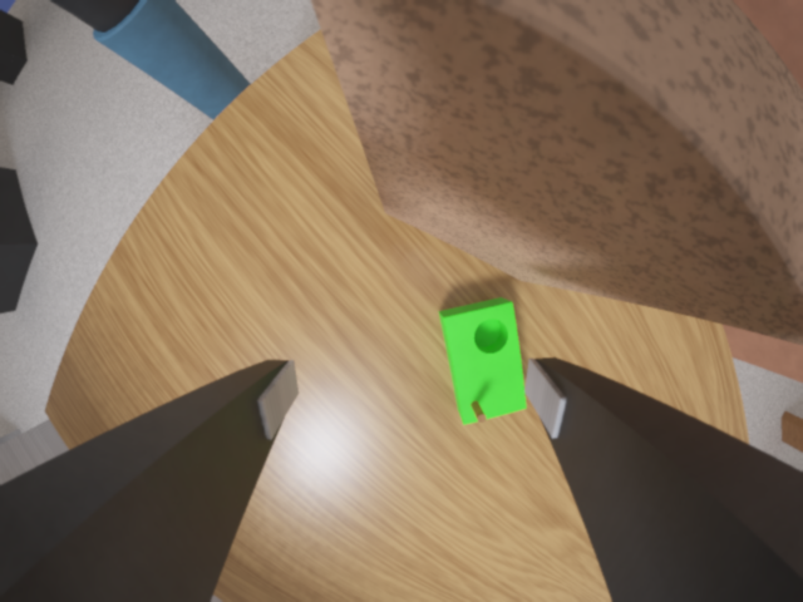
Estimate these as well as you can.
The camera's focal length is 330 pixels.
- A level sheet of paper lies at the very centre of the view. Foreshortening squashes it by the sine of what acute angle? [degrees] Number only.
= 83
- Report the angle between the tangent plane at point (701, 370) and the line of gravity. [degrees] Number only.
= 90
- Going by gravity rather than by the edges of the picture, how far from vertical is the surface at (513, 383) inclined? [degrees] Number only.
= 90
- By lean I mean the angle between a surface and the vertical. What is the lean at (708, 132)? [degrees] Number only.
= 90
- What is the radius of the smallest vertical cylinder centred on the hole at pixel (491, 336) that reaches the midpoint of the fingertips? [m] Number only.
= 0.05
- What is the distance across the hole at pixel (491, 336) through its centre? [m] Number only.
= 0.02
